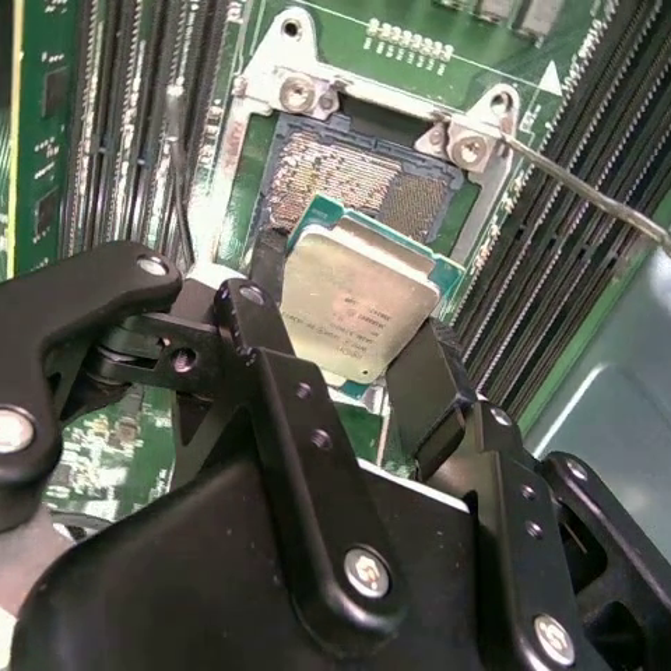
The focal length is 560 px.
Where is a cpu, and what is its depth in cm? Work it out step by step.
Location: (361, 299)
Endpoints: (286, 262), (416, 332)
Span in pixels = sqrt((416 - 286)^2 + (332 - 262)^2) = 148 px
True span ≈ 4.2 cm
Distance from the camera = focal length * true span / span in pixels = 560 * 4.2 / 148 = 15.9 cm
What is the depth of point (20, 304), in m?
0.080
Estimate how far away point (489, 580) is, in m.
0.078
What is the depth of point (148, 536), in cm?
6.2
